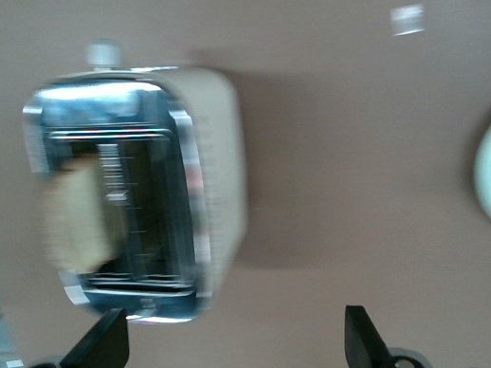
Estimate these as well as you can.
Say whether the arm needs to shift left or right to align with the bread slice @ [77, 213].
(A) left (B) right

A

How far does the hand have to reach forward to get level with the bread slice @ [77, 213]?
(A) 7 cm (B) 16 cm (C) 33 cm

B

